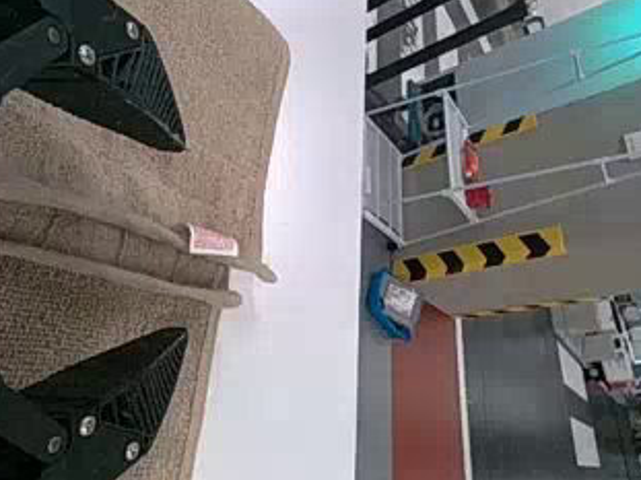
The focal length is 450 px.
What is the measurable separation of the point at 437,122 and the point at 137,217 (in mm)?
2449

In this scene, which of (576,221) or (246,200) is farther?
(576,221)

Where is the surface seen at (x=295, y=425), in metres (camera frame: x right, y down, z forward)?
(-0.015, 0.116, 0.281)

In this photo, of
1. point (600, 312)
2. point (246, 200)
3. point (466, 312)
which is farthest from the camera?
point (600, 312)

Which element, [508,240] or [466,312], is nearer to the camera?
[508,240]

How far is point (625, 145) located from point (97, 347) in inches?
82.59

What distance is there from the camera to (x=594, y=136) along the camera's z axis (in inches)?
72.48

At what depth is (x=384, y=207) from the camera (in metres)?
2.111

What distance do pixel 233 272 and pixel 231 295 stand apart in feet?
0.091

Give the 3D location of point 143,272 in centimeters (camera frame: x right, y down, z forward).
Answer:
(-8.1, 1.5, 21.1)

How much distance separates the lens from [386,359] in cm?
204.9

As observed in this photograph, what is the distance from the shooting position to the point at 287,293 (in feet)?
0.992

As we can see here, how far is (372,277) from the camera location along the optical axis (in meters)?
2.032

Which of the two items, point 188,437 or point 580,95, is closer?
point 188,437

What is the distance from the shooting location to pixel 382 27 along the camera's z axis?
7.067ft

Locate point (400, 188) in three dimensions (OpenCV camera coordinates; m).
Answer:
(0.428, -0.273, 2.350)

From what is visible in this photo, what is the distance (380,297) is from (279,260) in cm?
169.2

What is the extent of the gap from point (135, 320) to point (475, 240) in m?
1.947

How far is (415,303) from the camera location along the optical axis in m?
2.006

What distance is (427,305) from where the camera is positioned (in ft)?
8.363

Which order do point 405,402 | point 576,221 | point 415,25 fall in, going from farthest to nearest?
point 415,25
point 405,402
point 576,221

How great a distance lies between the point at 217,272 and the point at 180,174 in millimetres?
57

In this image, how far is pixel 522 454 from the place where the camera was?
3429 millimetres
